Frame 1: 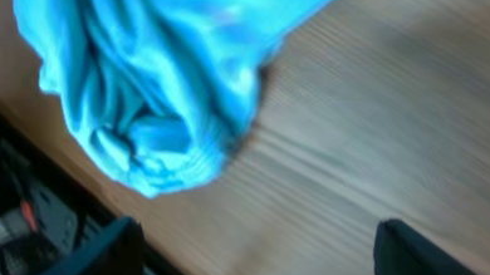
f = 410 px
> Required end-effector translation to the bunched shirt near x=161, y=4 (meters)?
left: 0.068 m, up: 0.008 m, forward: 0.208 m
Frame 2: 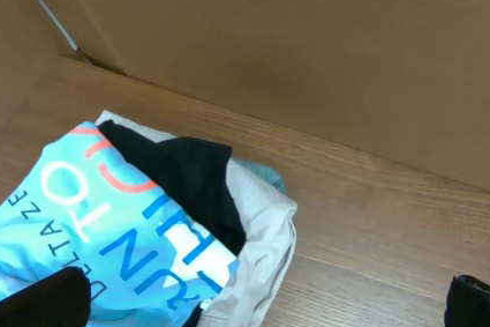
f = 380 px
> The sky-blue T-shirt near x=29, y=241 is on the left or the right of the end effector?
left
